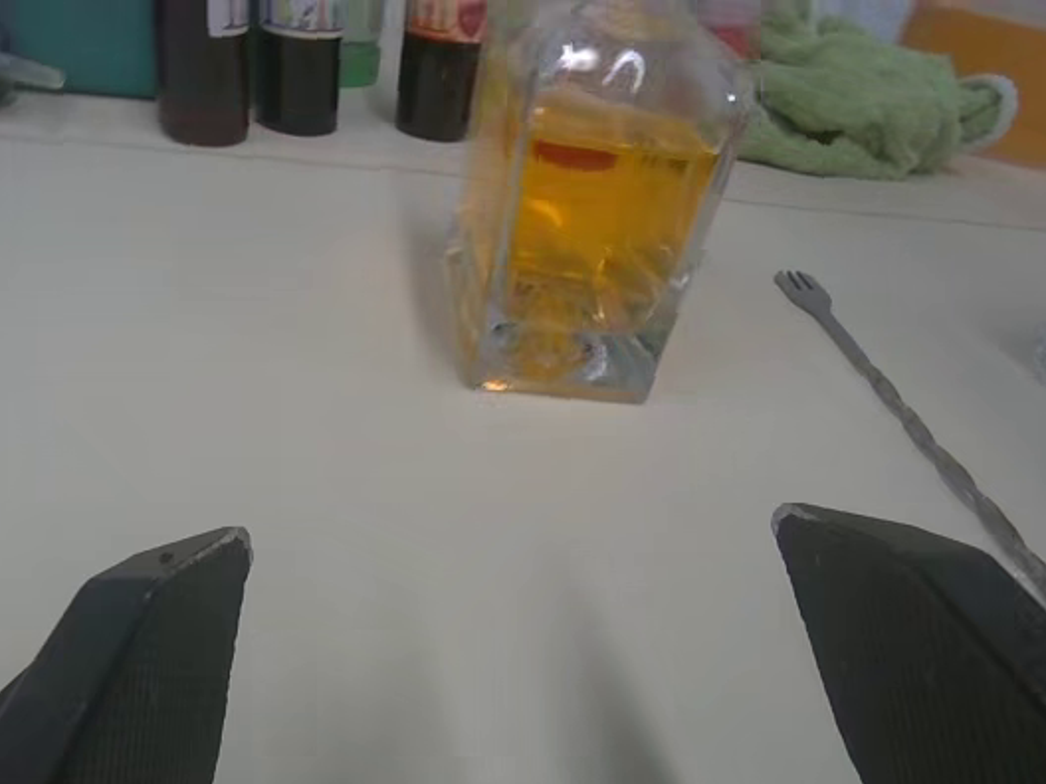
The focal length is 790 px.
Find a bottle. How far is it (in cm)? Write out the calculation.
Location: (203, 44)
Edges: (159, 71), (248, 71)
Apparent size = 248 − 159 = 89 px
Physical size ≈ 3.5 cm
Depth = focal length × physical size / apparent size = 790 × 3.5 / 89 = 31.1 cm
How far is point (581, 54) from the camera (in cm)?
17.9
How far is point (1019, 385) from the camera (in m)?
0.261
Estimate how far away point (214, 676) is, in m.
0.085
